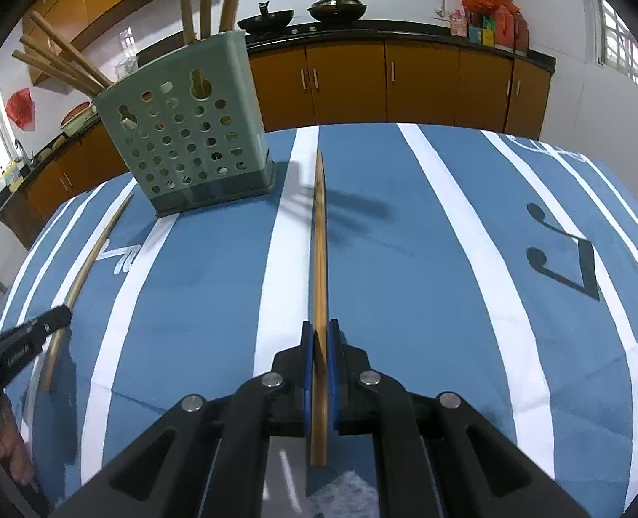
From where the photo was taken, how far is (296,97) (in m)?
1.106

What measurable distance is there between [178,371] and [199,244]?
0.103 m

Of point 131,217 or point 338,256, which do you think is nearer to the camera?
point 338,256

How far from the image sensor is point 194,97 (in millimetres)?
145

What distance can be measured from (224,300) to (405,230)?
129mm

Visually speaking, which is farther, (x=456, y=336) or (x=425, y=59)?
(x=425, y=59)

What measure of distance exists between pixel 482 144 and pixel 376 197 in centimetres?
20.0

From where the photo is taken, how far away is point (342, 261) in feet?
0.529

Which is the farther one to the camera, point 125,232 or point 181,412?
point 125,232

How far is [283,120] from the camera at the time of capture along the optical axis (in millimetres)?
1203

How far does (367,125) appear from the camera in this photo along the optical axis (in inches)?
11.94

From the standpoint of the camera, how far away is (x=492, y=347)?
110 mm

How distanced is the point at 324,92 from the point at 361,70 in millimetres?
221

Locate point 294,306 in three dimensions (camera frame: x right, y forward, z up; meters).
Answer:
(-0.014, 0.144, -0.027)

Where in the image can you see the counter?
(304, 35)

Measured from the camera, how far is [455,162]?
0.231m

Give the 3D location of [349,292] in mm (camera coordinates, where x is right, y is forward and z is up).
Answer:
(17, 146, -19)

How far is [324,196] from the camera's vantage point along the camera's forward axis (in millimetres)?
204
